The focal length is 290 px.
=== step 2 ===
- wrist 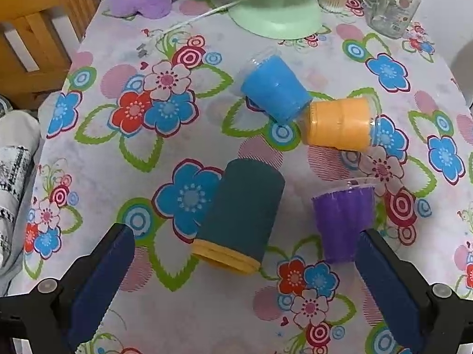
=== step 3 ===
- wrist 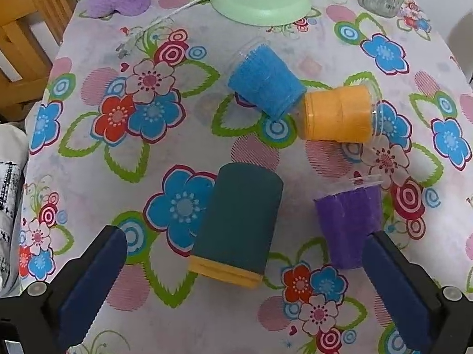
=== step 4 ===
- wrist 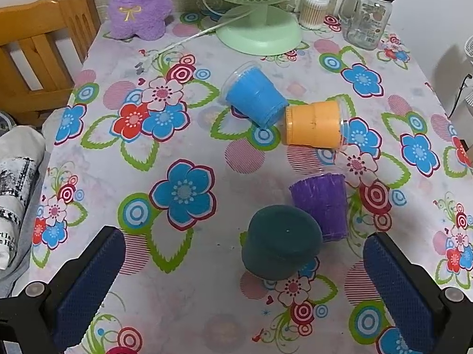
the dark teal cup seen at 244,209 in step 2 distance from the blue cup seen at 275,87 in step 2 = 5.9 inches
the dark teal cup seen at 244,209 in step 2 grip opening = 2.6 inches
